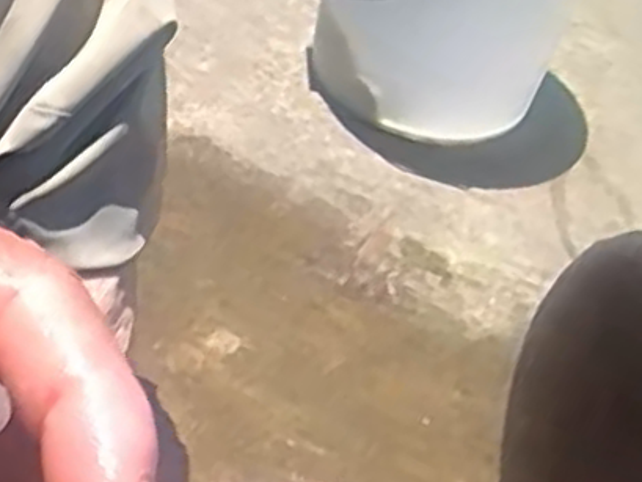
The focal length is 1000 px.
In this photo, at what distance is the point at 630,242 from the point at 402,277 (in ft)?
1.09

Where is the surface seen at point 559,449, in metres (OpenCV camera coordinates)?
(0.129, 0.113, 0.578)

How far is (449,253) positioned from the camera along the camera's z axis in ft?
2.87

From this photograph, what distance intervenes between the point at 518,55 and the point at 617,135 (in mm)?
164

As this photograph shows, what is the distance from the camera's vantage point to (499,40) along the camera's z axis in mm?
920

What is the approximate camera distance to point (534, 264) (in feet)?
2.90

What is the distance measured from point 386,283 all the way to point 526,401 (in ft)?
0.80

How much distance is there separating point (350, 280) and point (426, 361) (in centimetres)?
8.9

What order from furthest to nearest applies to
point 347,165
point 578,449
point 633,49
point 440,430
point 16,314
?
1. point 633,49
2. point 347,165
3. point 440,430
4. point 578,449
5. point 16,314

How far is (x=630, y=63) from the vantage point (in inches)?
44.80

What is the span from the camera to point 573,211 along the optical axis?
0.94 m

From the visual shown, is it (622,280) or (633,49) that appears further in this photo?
(633,49)

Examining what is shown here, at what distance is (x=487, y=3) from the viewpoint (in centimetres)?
87.5

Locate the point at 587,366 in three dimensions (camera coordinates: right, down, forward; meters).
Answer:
(0.139, 0.065, 0.552)

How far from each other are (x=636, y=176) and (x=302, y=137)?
32.2cm

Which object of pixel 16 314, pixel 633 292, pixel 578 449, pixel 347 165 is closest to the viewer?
pixel 16 314

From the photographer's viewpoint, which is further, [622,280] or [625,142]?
[625,142]

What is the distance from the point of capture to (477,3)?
882 millimetres

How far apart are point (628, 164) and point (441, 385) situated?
1.179 feet

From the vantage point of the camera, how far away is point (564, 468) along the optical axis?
57.5cm

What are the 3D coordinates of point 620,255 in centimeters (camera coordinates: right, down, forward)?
(15.1, 0.6, 52.9)

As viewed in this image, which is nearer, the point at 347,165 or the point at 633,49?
the point at 347,165

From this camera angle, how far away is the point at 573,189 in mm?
955
